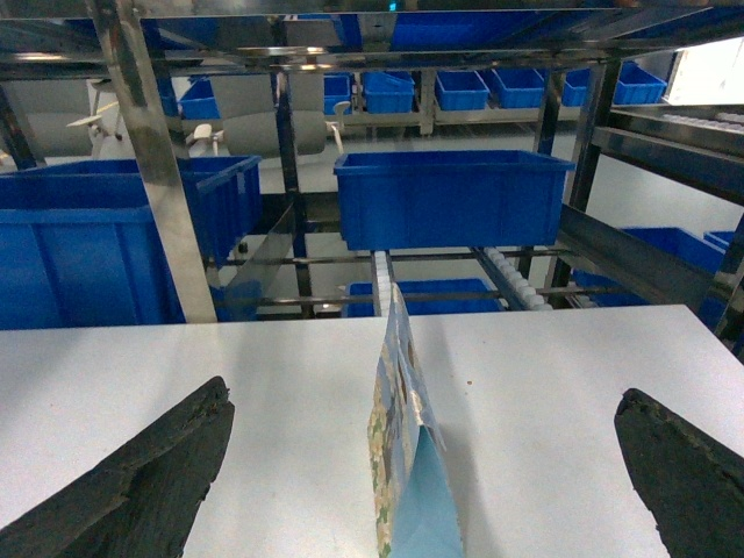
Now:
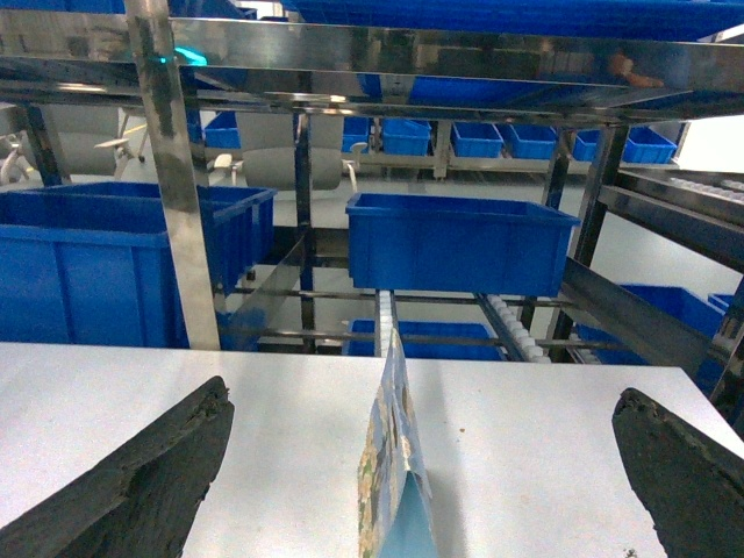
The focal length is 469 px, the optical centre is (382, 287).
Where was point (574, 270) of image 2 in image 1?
[570, 216]
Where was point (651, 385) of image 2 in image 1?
[656, 325]
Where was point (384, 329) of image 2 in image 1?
[382, 289]
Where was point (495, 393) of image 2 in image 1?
[500, 343]
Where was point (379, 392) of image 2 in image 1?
[383, 350]
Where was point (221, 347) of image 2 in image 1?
[218, 319]
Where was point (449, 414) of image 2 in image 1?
[455, 368]
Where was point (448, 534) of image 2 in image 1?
[462, 484]
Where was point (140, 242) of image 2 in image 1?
[122, 218]
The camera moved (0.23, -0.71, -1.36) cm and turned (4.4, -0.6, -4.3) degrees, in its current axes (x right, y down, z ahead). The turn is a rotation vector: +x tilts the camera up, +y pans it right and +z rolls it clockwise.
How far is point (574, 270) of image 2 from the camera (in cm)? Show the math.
In image 1: (570, 216)
Lens distortion: small
With the camera's turn undone = (570, 216) rotated by (-4.4, 0.6, 4.3) degrees = (578, 267)
Parallax in x = 578 - 574 = 4 px, too small to triangulate
Depth ≈ 106.3 cm
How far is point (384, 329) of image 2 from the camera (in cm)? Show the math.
In image 1: (382, 289)
Lens distortion: small
With the camera's turn undone = (382, 289) rotated by (-4.4, 0.6, 4.3) degrees = (385, 325)
Parallax in y = 325 - 329 = -4 px, too small to triangulate
Depth ≈ 77.2 cm
